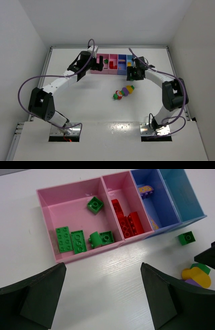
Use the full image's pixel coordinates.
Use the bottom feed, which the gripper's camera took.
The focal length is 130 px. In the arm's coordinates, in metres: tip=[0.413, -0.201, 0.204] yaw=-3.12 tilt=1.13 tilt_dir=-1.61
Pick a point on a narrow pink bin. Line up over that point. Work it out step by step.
Narrow pink bin: pixel (124, 189)
Where the gripper would land: (96, 276)
Gap right in the picture ≈ 0.074 m
Gap up in the picture ≈ 0.239 m
Picture right, in the arm's axes = (cos(yaw), sin(yaw)) = (cos(-3.12), sin(-3.12)) = (-1.000, -0.022)
Picture up, in the arm's axes = (-sin(yaw), cos(yaw)) = (0.022, -1.000)
Move = gap right × picture right + gap up × picture up = 0.074 × (-1.000, -0.022) + 0.239 × (0.022, -1.000) = (-0.069, -0.241) m
Target = tip + move = (0.413, -0.201) + (-0.069, -0.241) = (0.344, -0.442) m
Distance to move = √((-0.069)² + (-0.241)²) = 0.251 m
Lined up before moving (within 0.02 m)? 0.251 ≥ 0.02, so no
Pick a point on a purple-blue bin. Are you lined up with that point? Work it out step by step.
Purple-blue bin: pixel (158, 202)
Where the gripper would land: (96, 276)
Gap right in the picture ≈ 0.168 m
Gap up in the picture ≈ 0.198 m
Picture right, in the arm's axes = (cos(yaw), sin(yaw)) = (cos(-3.12), sin(-3.12)) = (-1.000, -0.022)
Picture up, in the arm's axes = (-sin(yaw), cos(yaw)) = (0.022, -1.000)
Move = gap right × picture right + gap up × picture up = 0.168 × (-1.000, -0.022) + 0.198 × (0.022, -1.000) = (-0.164, -0.202) m
Target = tip + move = (0.413, -0.201) + (-0.164, -0.202) = (0.249, -0.403) m
Distance to move = √((-0.164)² + (-0.202)²) = 0.260 m
Lined up (within 0.02 m)? 0.260 ≥ 0.02, so no
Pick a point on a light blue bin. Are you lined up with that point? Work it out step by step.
Light blue bin: pixel (181, 192)
Where the gripper would land: (96, 276)
Gap right in the picture ≈ 0.238 m
Gap up in the picture ≈ 0.230 m
Picture right, in the arm's axes = (cos(yaw), sin(yaw)) = (cos(-3.12), sin(-3.12)) = (-1.000, -0.022)
Picture up, in the arm's axes = (-sin(yaw), cos(yaw)) = (0.022, -1.000)
Move = gap right × picture right + gap up × picture up = 0.238 × (-1.000, -0.022) + 0.230 × (0.022, -1.000) = (-0.233, -0.235) m
Target = tip + move = (0.413, -0.201) + (-0.233, -0.235) = (0.180, -0.436) m
Distance to move = √((-0.233)² + (-0.235)²) = 0.331 m
Lined up (within 0.02 m)? 0.331 ≥ 0.02, so no
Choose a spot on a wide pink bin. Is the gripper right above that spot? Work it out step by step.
Wide pink bin: pixel (67, 209)
Where the gripper would land: (96, 276)
Gap right in the picture ≈ -0.081 m
Gap up in the picture ≈ 0.176 m
Picture right, in the arm's axes = (cos(yaw), sin(yaw)) = (cos(-3.12), sin(-3.12)) = (-1.000, -0.022)
Picture up, in the arm's axes = (-sin(yaw), cos(yaw)) = (0.022, -1.000)
Move = gap right × picture right + gap up × picture up = -0.081 × (-1.000, -0.022) + 0.176 × (0.022, -1.000) = (0.085, -0.174) m
Target = tip + move = (0.413, -0.201) + (0.085, -0.174) = (0.498, -0.375) m
Distance to move = √(0.085² + (-0.174)²) = 0.194 m
Lined up (within 0.02 m)? 0.194 ≥ 0.02, so no
